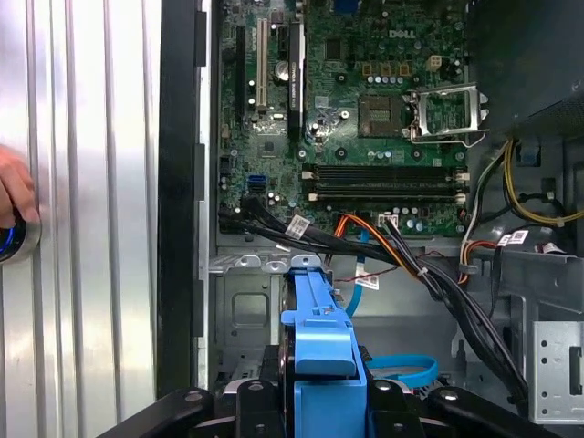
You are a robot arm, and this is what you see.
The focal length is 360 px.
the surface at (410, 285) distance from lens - 37.7 cm
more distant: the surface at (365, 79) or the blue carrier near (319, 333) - The surface at (365, 79)
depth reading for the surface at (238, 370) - 36.0 cm
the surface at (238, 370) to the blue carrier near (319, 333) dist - 27.2 cm
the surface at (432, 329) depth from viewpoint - 37.5 cm
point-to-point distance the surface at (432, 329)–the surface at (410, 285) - 5.2 cm
